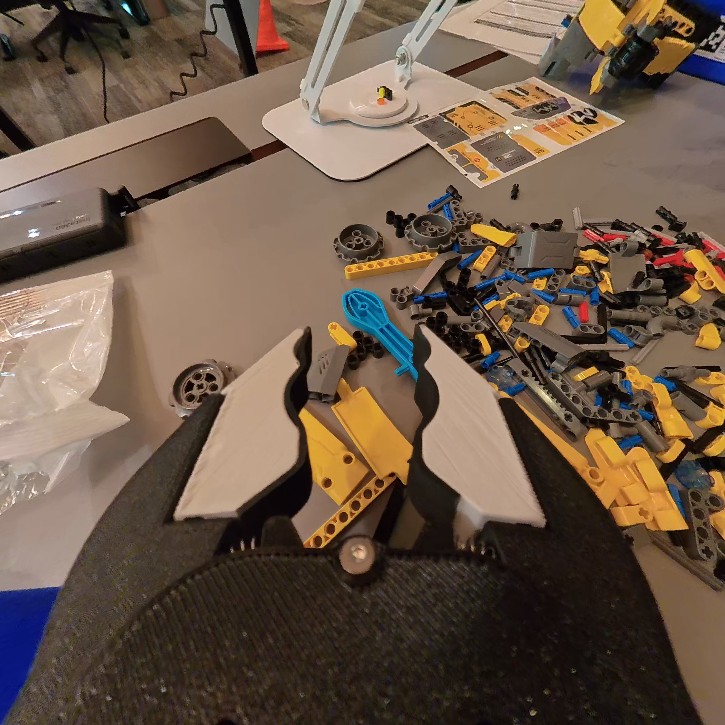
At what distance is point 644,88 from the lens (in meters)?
0.34

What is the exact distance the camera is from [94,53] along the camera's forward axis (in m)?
2.27

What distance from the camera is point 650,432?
0.16 m

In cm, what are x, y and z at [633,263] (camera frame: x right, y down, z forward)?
(19.5, -7.2, 22.0)

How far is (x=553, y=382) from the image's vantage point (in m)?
0.18

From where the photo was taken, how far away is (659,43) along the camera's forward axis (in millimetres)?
289

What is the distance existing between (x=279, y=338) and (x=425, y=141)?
0.854 ft

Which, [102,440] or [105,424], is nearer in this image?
[105,424]

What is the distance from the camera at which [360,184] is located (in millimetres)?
285

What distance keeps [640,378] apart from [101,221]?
15.49 inches

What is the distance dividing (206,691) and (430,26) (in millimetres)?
486

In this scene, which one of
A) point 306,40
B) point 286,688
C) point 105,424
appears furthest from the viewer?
point 306,40

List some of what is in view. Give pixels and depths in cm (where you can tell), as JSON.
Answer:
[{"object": "grey wheel hub", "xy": [198, 386], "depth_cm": 18.4}, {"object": "grey table", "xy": [235, 255], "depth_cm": 24.8}, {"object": "small grey slotted panel", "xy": [327, 369], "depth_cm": 18.2}, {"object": "crumpled clear plastic bag", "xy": [51, 353]}]

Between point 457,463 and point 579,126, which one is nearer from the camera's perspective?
point 457,463

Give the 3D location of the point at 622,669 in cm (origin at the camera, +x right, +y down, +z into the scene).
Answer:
(3.5, 4.2, 4.1)

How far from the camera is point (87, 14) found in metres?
2.26

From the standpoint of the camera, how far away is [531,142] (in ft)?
1.00

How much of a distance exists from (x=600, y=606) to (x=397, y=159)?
0.34m
